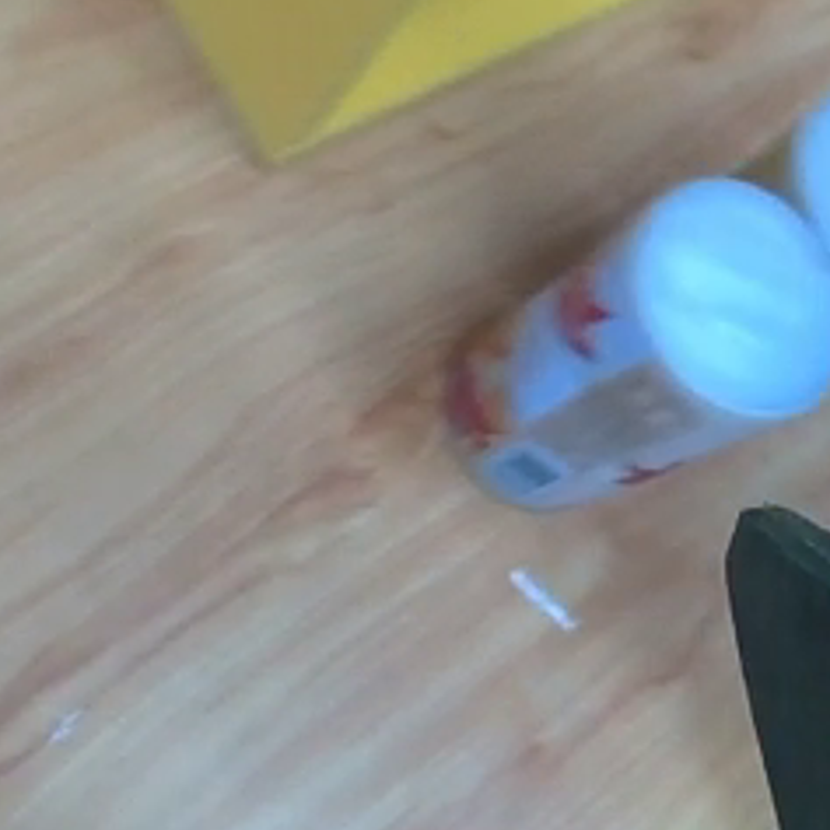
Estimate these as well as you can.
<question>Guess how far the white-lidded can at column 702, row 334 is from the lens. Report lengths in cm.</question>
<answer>34.2 cm</answer>
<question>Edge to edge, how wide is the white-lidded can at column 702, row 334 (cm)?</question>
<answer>5.9 cm</answer>
